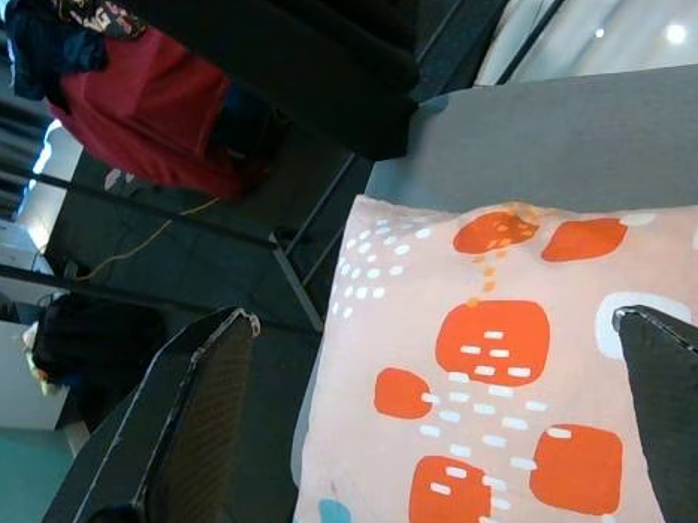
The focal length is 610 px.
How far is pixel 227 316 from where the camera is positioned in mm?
104

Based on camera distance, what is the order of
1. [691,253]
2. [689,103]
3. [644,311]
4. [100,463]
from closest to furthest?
[100,463]
[644,311]
[691,253]
[689,103]

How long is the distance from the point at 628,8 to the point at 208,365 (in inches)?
30.13

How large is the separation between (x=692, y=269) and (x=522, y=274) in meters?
0.103

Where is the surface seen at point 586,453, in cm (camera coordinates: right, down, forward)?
(13.0, 10.6, 32.2)

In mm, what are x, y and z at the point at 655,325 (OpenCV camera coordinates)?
(52, 11, 100)

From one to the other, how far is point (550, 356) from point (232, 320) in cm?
28.5

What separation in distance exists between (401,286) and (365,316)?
4.0 centimetres

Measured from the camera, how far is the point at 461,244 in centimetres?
43.8

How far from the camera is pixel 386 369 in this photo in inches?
17.39

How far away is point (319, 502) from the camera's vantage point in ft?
1.536

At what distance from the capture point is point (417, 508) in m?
0.396

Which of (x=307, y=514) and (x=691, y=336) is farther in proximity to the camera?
(x=307, y=514)

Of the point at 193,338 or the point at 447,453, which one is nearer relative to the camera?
the point at 193,338

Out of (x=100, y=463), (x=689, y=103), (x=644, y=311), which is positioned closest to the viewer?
(x=100, y=463)

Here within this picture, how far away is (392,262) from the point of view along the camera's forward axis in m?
0.483

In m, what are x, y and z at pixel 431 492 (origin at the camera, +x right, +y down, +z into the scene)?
(0.054, 0.150, 0.390)

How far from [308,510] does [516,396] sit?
0.700 feet

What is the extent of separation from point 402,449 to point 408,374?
5.1 centimetres

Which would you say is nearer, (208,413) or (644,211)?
(208,413)

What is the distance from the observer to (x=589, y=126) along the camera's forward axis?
52.3 centimetres

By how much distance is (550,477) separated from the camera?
33.4cm

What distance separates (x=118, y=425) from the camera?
7.9 centimetres
